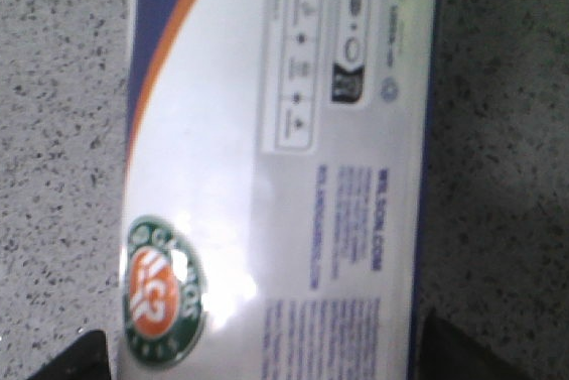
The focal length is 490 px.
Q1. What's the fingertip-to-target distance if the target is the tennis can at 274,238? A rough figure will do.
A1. Roughly 4 cm.

